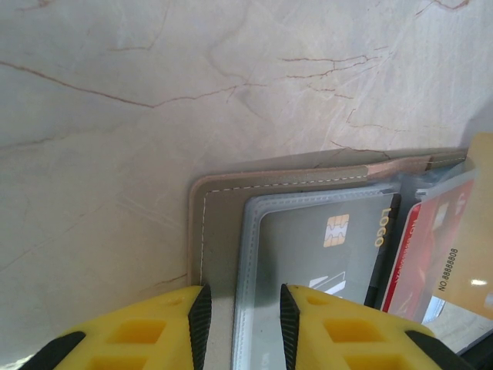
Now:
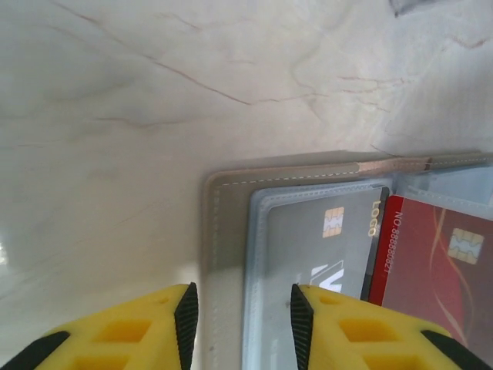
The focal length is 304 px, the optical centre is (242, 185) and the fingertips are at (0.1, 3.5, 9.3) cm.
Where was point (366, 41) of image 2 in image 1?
[314, 6]
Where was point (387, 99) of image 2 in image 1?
[347, 82]
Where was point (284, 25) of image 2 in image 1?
out of view
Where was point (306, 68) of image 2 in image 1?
[231, 50]
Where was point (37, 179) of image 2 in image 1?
out of view
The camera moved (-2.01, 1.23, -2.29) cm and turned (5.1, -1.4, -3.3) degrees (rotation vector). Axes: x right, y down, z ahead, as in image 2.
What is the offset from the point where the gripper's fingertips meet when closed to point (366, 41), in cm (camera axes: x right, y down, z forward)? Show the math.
In image 1: (314, 6)
Lens distortion: small
Corrected for the turn = (314, 6) rotated by (-5.1, 1.4, 3.3) degrees = (327, 44)
Parallax in x = 327 - 366 = -39 px
Pixels from centre = 327 - 242 = 85 px
Depth = (focal length × move right - pixels from centre × move ahead) / parallax = (304 × (-2.01) - 85 × (-2.29)) / (-39) = (-611.04 - (-194.65)) / (-39) = -416.39 / (-39) = 10.7 cm
Right of the camera = (x - centre x) × depth / focal length = (366 - 242) × 10.7 / 304 = 4.4 cm
Down from the camera = (y - centre y) × depth / focal length = (41 - 185) × 10.7 / 304 = -5.1 cm
From the fingertips = (right, down, depth) - fingertips = (4.4, -5.1, 10.7) - (0.1, 3.5, 9.3) = (4.3, -8.6, 1.4) cm
Between the fingers? no
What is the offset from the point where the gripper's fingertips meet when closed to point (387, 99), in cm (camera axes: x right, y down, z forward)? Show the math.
In image 1: (347, 82)
Lens distortion: small
Corrected for the turn = (347, 82) rotated by (-5.1, 1.4, 3.3) degrees = (358, 117)
Parallax in x = 358 - 387 = -29 px
Pixels from centre = 358 - 242 = 116 px
Depth = (focal length × move right - pixels from centre × move ahead) / parallax = (304 × (-2.01) - 116 × (-2.29)) / (-29) = (-611.04 - (-265.64)) / (-29) = -345.4 / (-29) = 11.9 cm
Right of the camera = (x - centre x) × depth / focal length = (387 - 242) × 11.9 / 304 = 5.7 cm
Down from the camera = (y - centre y) × depth / focal length = (99 - 185) × 11.9 / 304 = -3.4 cm
From the fingertips = (right, down, depth) - fingertips = (5.7, -3.4, 11.9) - (0.1, 3.5, 9.3) = (5.6, -6.9, 2.6) cm
Between the fingers? no
